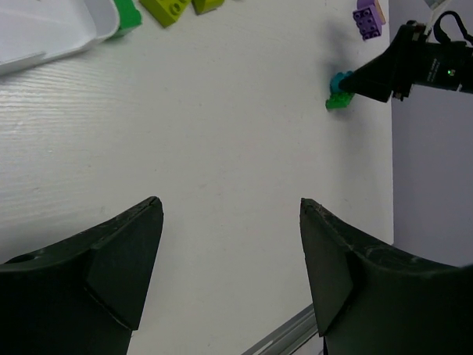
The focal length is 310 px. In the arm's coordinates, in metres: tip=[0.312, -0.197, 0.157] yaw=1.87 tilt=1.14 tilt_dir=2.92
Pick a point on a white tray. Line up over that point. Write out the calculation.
White tray: pixel (49, 19)
Going straight down, the gripper lands at: (106, 194)
Error right in the image ≈ -0.045 m
Error up in the image ≈ 0.126 m
Image right, in the arm's axes = (cos(yaw), sin(yaw)) = (cos(1.87), sin(1.87)) = (-0.295, 0.956)
Image up, in the arm's axes = (-sin(yaw), cos(yaw)) = (-0.956, -0.295)
Move = error right × image right + error up × image up = -0.045 × (-0.295, 0.956) + 0.126 × (-0.956, -0.295) = (-0.107, -0.080) m
New position = tip + move = (0.312, -0.197) + (-0.107, -0.080) = (0.205, -0.277) m
Length of the move = √((-0.107)² + (-0.080)²) = 0.134 m
Lined up before moving (within 0.02 m)? 0.134 ≥ 0.02, so no
